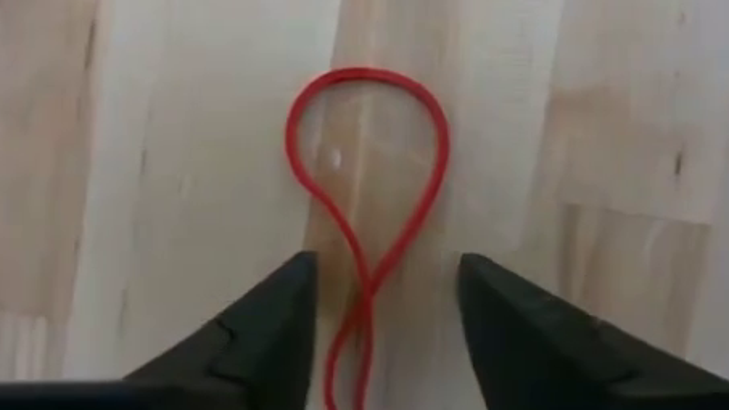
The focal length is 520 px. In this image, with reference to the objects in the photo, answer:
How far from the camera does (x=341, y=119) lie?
0.107 m

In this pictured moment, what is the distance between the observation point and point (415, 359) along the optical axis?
116mm

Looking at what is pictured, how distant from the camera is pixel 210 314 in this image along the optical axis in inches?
4.40

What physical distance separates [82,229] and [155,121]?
0.028 m

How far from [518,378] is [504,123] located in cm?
5.2

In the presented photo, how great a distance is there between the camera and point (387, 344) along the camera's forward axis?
11.5 centimetres

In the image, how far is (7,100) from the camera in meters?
0.102

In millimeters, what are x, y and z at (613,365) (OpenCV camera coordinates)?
(30, 19, 64)

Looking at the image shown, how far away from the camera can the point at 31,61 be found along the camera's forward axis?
10.1 cm

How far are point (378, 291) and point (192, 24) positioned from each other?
0.221 ft

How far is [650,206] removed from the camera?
11.3cm

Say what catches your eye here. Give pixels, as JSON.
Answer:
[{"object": "red rubber band", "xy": [366, 214]}]

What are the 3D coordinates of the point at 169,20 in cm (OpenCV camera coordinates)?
(-3.9, -3.7, 10.1)

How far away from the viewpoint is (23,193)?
105 millimetres

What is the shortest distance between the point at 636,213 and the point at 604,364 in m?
0.060
